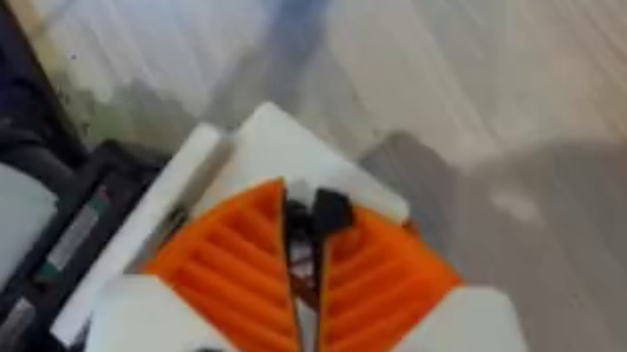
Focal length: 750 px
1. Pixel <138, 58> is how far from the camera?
approximately 41.0 centimeters
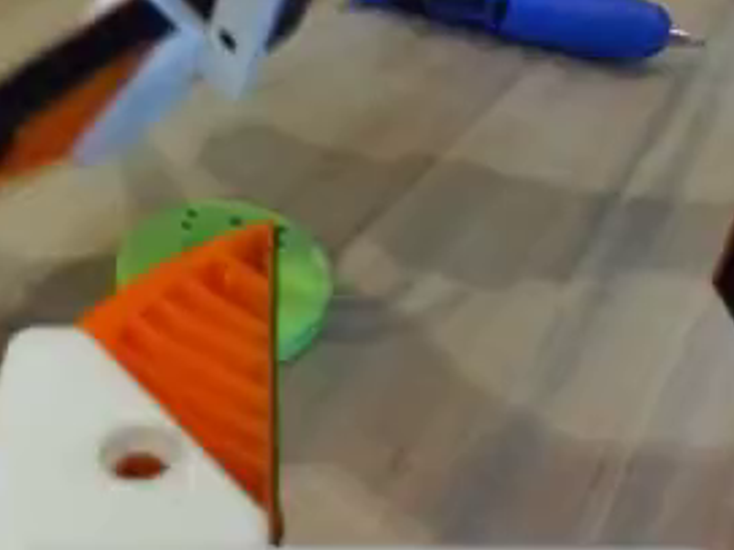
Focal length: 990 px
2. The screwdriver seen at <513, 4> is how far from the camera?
approximately 62.1 centimeters
